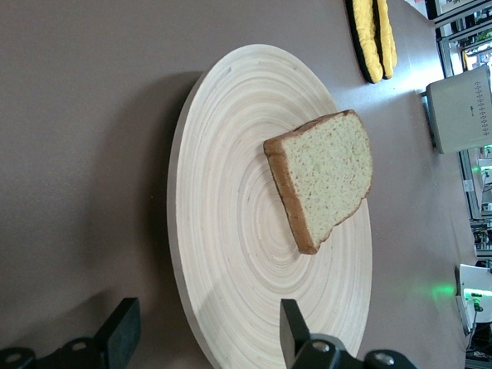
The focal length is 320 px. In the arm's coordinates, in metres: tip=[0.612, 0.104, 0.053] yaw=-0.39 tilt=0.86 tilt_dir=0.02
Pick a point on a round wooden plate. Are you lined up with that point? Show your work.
Round wooden plate: at (238, 263)
Going straight down, the gripper lands at: (194, 322)
Error right in the picture ~ 0.067 m
Error up in the picture ~ 0.033 m
Picture right, in the arm's axes = (cos(yaw), sin(yaw)) = (cos(-0.39), sin(-0.39)) = (0.925, -0.380)
Picture up, in the arm's axes = (-sin(yaw), cos(yaw)) = (0.380, 0.925)
Move = error right * picture right + error up * picture up = 0.067 * (0.925, -0.380) + 0.033 * (0.380, 0.925) = (0.075, 0.005) m
New position = tip + move = (0.612, 0.104) + (0.075, 0.005) = (0.687, 0.109) m
Length of the move = sqrt(0.075**2 + 0.005**2) = 0.075 m
Lined up (within 0.02 m)? 0.075 >= 0.02, so no
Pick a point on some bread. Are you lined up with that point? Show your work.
Bread: at (319, 161)
Going straight down, the gripper lands at: (194, 322)
Error right in the picture ~ 0.162 m
Error up in the picture ~ 0.132 m
Picture right, in the arm's axes = (cos(yaw), sin(yaw)) = (cos(-0.39), sin(-0.39)) = (0.925, -0.380)
Picture up, in the arm's axes = (-sin(yaw), cos(yaw)) = (0.380, 0.925)
Move = error right * picture right + error up * picture up = 0.162 * (0.925, -0.380) + 0.132 * (0.380, 0.925) = (0.200, 0.061) m
New position = tip + move = (0.612, 0.104) + (0.200, 0.061) = (0.812, 0.165) m
Length of the move = sqrt(0.200**2 + 0.061**2) = 0.209 m
Lined up (within 0.02 m)? 0.209 >= 0.02, so no
